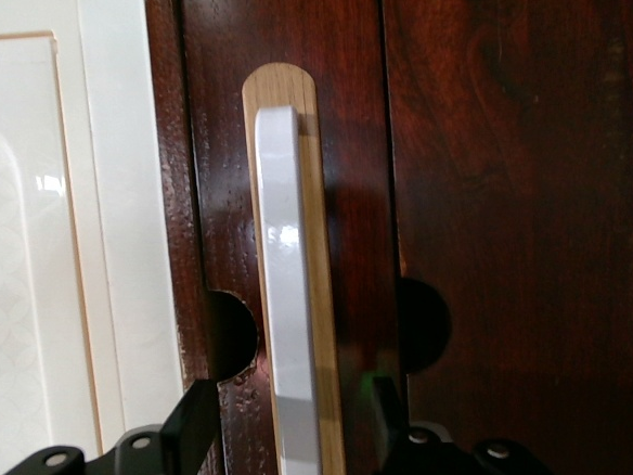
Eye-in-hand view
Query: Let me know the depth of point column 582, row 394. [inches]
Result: 6.8
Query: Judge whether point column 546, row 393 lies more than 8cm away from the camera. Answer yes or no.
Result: yes
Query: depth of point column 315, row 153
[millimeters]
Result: 166
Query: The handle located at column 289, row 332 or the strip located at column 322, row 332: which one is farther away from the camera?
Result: strip
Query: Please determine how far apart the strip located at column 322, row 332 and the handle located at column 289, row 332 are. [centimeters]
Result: 2.8
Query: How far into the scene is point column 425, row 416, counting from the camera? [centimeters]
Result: 17.6
